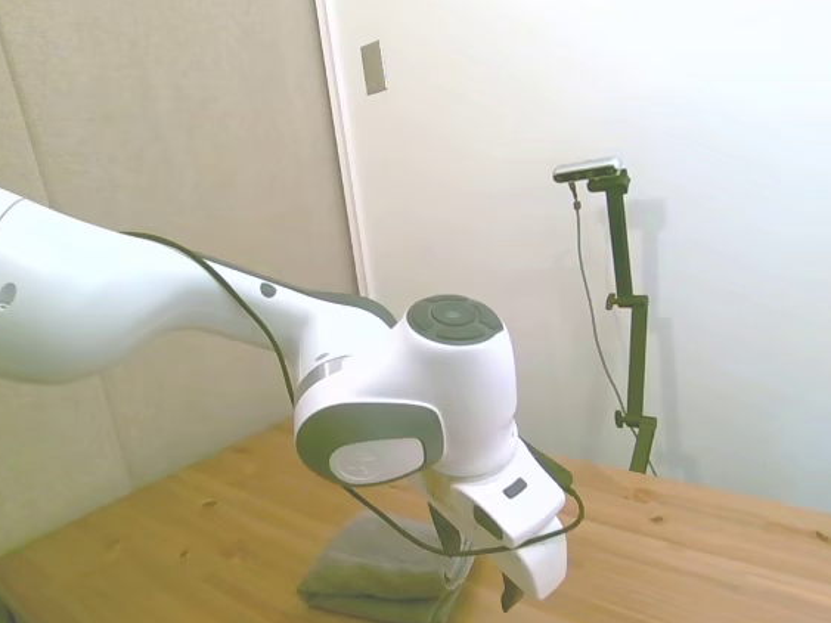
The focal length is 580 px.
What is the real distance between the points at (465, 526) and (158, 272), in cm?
35.3
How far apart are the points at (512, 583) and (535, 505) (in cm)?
12.4
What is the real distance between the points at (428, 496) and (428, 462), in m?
0.172
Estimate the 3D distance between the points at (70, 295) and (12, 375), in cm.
6.2
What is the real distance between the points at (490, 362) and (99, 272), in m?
0.258
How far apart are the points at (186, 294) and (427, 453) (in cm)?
21.4
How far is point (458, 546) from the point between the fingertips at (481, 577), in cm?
4.2
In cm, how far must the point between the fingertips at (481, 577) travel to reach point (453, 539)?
4.9
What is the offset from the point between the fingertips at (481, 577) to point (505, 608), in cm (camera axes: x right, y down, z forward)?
1.8, 1.3, -4.4
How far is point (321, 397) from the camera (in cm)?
42.1
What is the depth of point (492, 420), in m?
0.434
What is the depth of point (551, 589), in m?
0.490
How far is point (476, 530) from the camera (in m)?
0.533
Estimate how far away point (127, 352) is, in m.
0.386
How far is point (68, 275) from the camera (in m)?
0.331
